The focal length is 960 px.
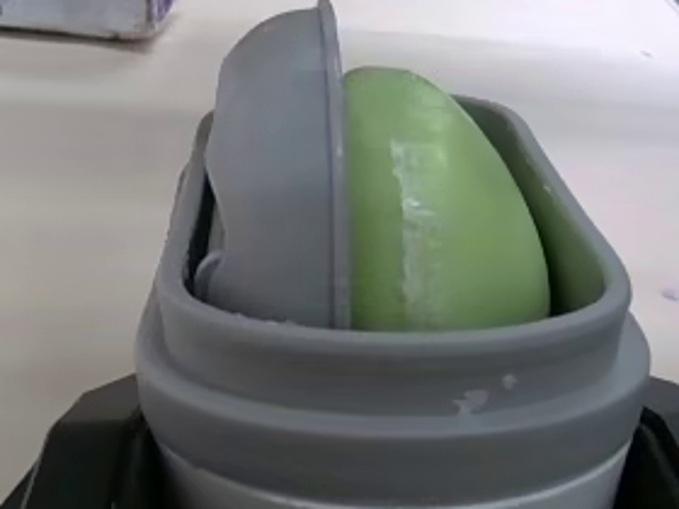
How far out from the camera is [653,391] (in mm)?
82

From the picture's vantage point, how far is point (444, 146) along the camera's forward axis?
0.267ft

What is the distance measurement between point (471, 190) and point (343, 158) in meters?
0.01

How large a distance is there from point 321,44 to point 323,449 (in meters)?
0.04

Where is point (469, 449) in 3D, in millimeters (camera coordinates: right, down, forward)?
(9, 13, 65)

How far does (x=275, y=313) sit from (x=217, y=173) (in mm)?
13

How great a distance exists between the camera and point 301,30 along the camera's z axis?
86 millimetres

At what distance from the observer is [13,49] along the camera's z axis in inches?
15.57

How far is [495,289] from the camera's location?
75mm

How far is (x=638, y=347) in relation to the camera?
2.93 inches

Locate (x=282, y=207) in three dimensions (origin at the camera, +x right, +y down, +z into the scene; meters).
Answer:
(-0.004, -0.004, 0.075)

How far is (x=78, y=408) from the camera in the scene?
80mm

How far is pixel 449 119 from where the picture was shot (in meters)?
0.09

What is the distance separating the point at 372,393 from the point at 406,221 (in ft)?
0.05

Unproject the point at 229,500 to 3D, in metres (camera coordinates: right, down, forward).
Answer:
(-0.008, 0.018, 0.069)

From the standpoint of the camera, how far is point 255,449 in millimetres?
67
